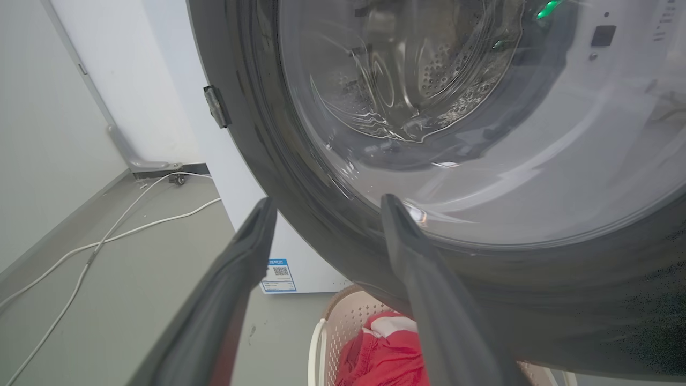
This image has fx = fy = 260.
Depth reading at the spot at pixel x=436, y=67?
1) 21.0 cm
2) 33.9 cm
2
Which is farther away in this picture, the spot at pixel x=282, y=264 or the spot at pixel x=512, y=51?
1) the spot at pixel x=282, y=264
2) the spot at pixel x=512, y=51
1
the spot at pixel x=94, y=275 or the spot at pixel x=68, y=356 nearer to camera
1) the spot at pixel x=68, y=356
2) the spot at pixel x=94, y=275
1
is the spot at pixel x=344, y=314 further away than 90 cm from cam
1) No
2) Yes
1
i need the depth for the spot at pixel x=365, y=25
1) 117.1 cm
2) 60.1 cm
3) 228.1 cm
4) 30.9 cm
4
